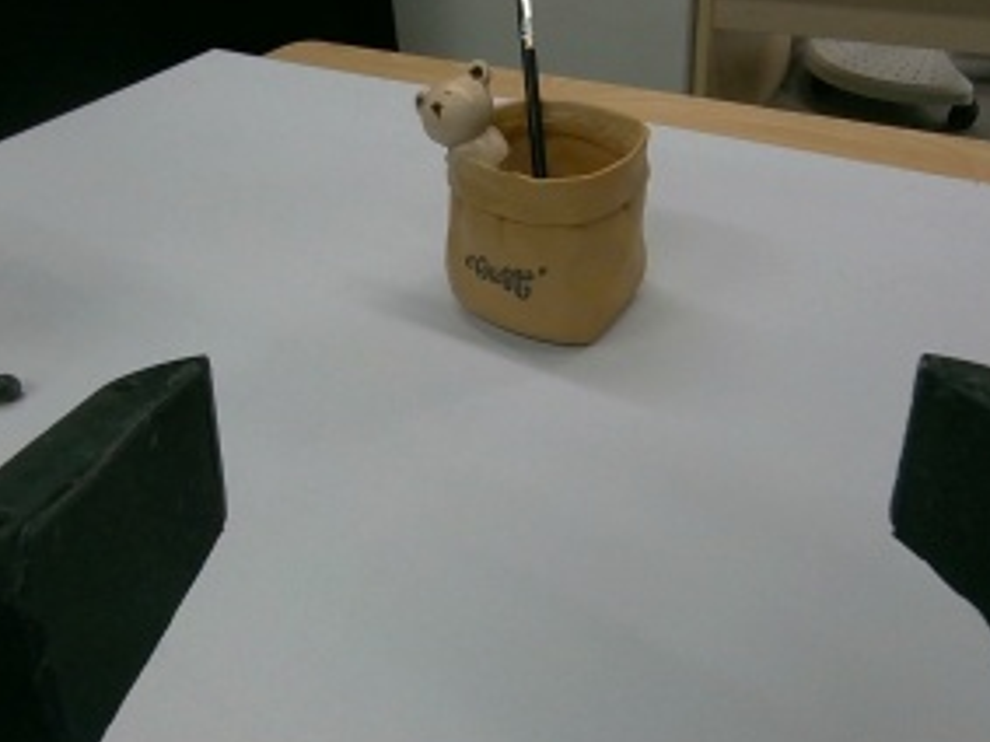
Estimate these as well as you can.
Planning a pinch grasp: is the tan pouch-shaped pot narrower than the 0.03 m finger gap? No.
